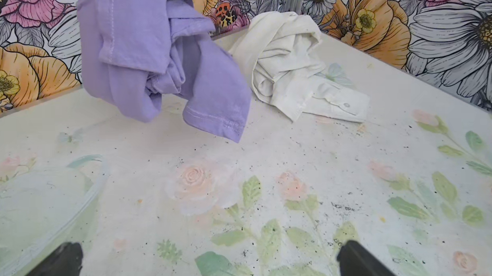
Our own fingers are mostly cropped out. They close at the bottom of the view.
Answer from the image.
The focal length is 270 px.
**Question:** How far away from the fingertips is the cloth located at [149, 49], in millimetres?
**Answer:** About 193 mm from the cloth located at [149, 49].

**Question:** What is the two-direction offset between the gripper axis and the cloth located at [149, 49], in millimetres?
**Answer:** Move the gripper 54 mm to the left and 20 mm up.

